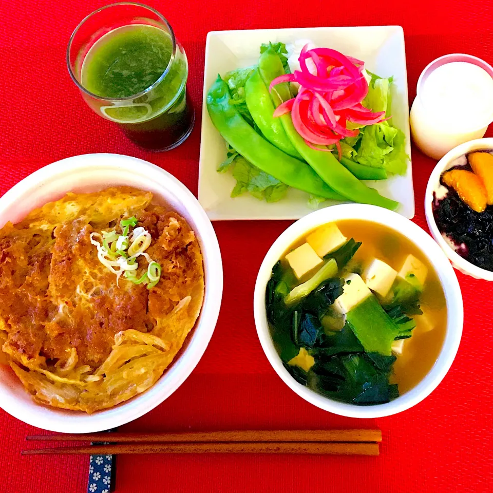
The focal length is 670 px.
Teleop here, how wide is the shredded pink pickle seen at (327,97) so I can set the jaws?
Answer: About 0.073 m.
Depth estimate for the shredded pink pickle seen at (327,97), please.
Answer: About 0.432 m.
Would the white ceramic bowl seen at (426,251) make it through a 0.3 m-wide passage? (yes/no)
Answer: Yes.
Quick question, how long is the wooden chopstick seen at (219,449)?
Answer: About 0.215 m.
